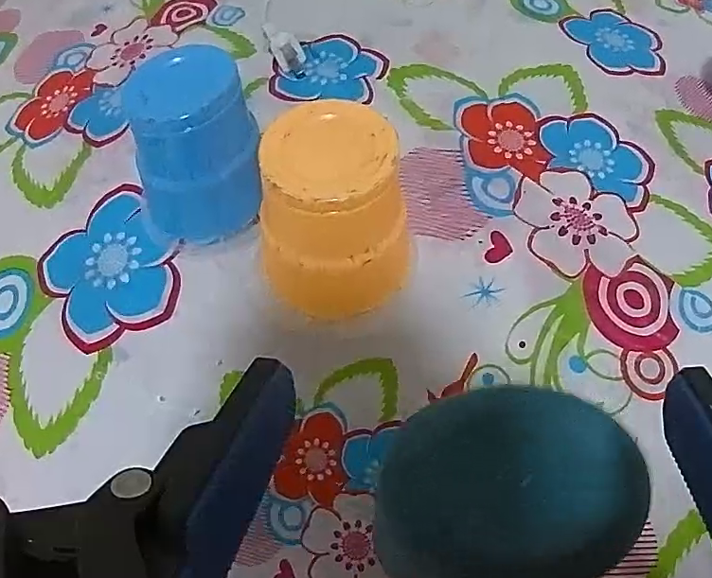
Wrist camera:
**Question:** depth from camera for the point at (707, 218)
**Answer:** Somewhere near 11 inches.

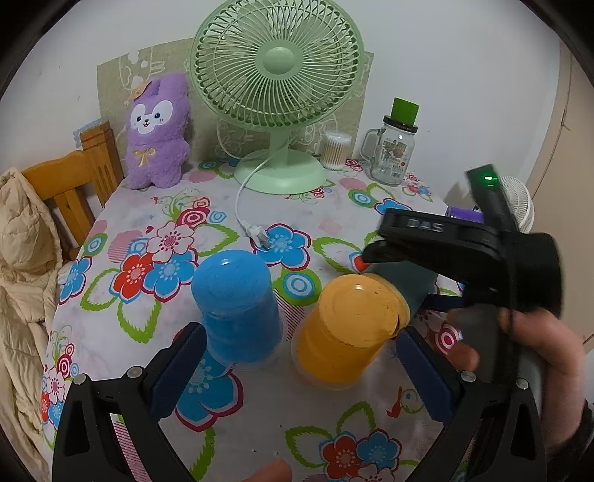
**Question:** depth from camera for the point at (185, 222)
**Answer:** Somewhere near 12 inches.

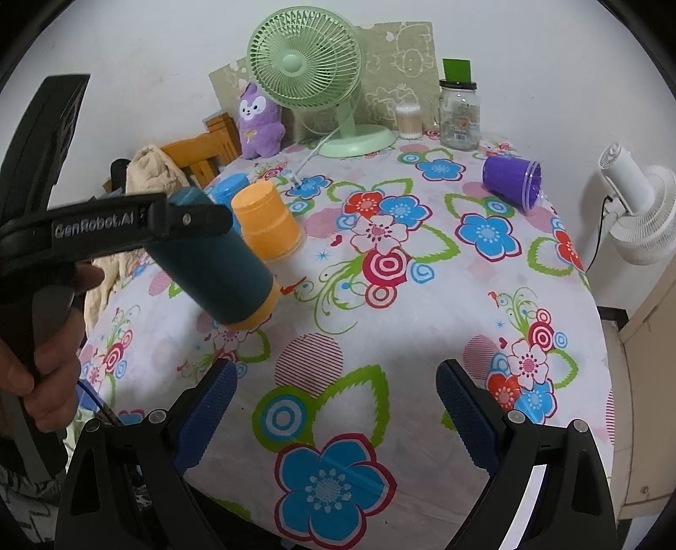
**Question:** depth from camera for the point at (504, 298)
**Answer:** Somewhere near 8 inches.

